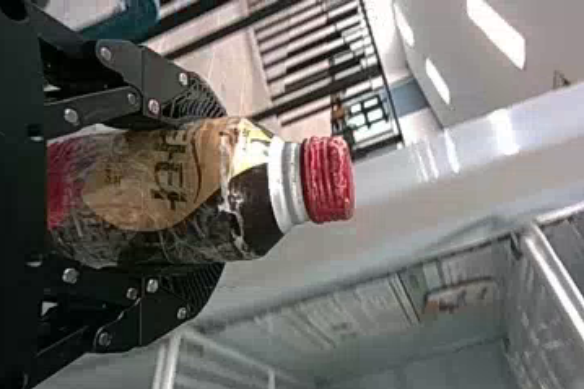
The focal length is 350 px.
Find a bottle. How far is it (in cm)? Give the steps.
Position in the image: (191, 194)
Edges: (194, 123), (204, 261)
Size in pixels = √((204 − 194)² + (261 − 123)²) = 138 px
True size ≈ 5.4 cm
Distance = focal length × true size ÷ size in pixels = 350 × 5.4 ÷ 138 = 13.7 cm
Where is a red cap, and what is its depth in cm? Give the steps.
Position in the image: (326, 165)
Edges: (328, 137), (328, 220)
Size in pixels = 220 − 137 = 83 px
True size ≈ 3.1 cm
Distance = focal length × true size ÷ size in pixels = 350 × 3.1 ÷ 83 = 13.1 cm
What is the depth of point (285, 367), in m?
0.440
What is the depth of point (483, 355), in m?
0.502
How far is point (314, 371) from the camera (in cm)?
47.8
